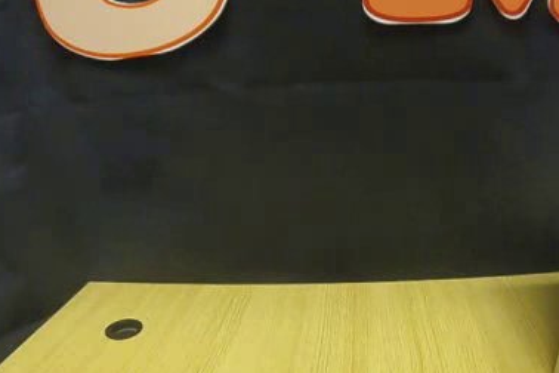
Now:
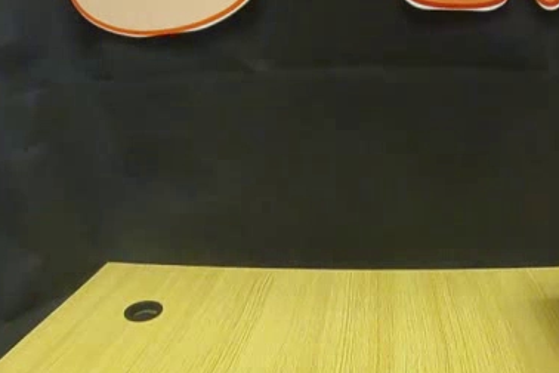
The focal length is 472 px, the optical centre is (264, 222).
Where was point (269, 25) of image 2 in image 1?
[236, 45]
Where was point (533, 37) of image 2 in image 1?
[497, 47]
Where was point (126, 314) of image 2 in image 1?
[107, 332]
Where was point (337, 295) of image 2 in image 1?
[314, 308]
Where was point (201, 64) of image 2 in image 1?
[172, 85]
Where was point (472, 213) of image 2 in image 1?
[444, 224]
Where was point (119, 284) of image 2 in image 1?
[99, 304]
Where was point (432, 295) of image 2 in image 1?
[407, 306]
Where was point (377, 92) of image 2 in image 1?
[344, 108]
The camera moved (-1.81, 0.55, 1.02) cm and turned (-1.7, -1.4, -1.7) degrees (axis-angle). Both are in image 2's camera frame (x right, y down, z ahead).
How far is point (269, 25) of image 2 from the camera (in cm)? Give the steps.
Match in image 1: (236, 45)
Lens distortion: too large to triangulate
Depth ~ 45.6 cm
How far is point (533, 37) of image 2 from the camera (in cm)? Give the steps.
Match in image 1: (497, 47)
Lens distortion: too large to triangulate
Depth ~ 41.1 cm
